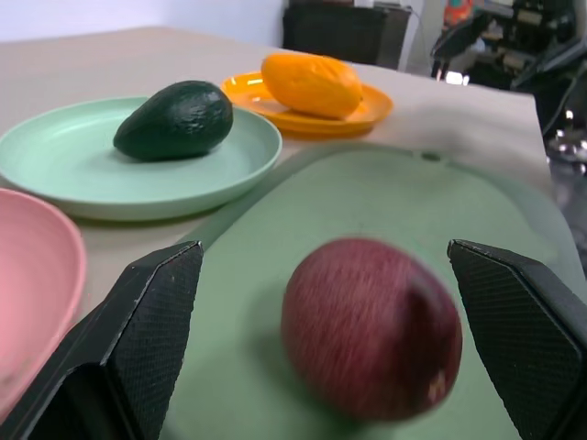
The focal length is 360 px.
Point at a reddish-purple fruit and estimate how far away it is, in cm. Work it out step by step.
Pixel: (371, 334)
Opposite edges: (302, 262), (441, 401)
Size in the image = sqrt((441 - 302)**2 + (401 - 262)**2) = 197 px
Physical size ~ 5.8 cm
Distance = focal length * physical size / size in the image = 360 * 5.8 / 197 = 10.6 cm
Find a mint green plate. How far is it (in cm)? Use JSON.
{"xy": [60, 156], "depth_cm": 25.8}
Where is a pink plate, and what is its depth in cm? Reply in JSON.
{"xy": [41, 245], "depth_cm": 17.5}
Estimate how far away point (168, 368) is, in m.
0.075
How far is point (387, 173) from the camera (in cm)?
29.2
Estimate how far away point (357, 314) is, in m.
0.101
